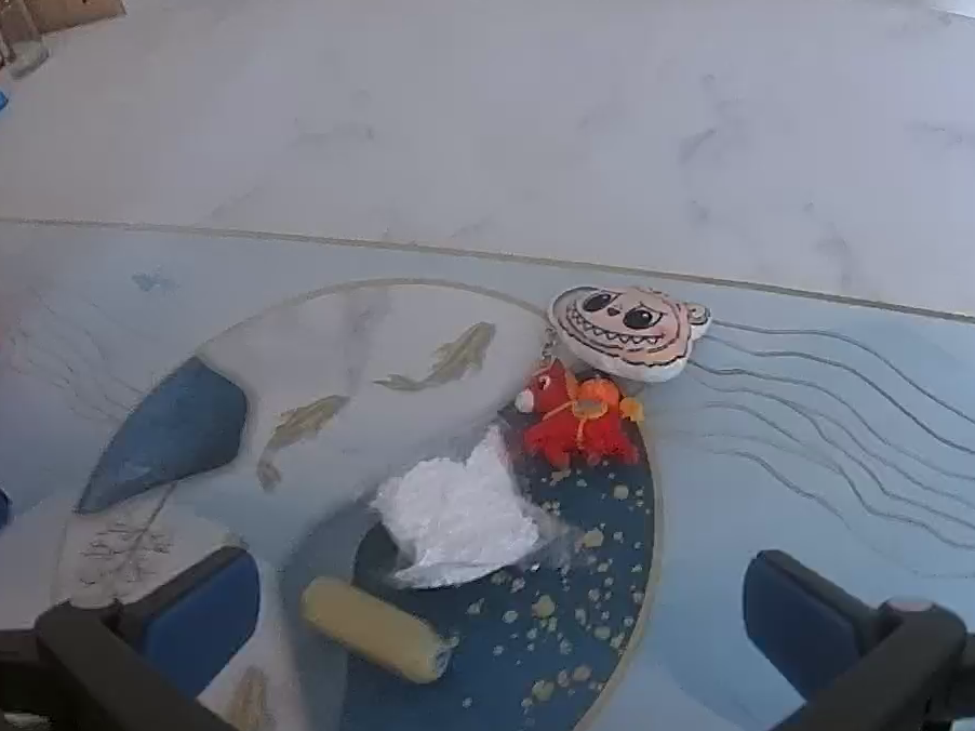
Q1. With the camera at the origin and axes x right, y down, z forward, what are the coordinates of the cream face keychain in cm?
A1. [4.2, -1.4, 27.8]

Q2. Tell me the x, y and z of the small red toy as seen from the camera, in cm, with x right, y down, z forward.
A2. [2.6, 1.6, 28.0]

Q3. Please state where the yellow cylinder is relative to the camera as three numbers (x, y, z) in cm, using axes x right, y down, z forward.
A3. [-4.0, 8.0, 23.8]

